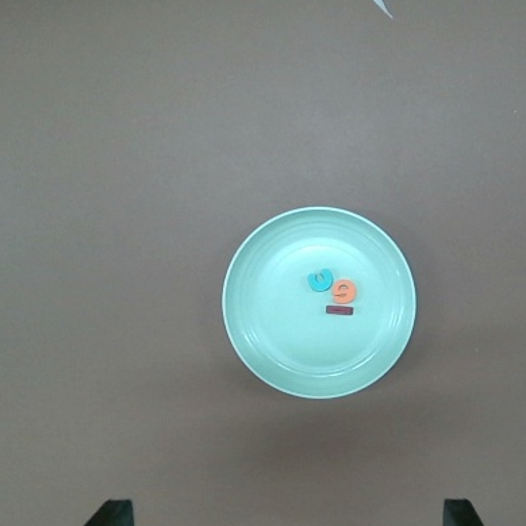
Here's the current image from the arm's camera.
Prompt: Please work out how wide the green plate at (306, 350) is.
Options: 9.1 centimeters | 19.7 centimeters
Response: 19.7 centimeters

